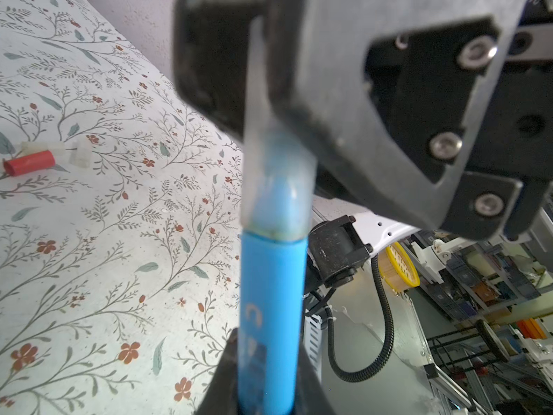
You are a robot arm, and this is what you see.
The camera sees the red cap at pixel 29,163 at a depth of 23 cm.
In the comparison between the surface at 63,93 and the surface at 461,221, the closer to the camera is the surface at 461,221.
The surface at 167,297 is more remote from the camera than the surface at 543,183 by 19 cm.
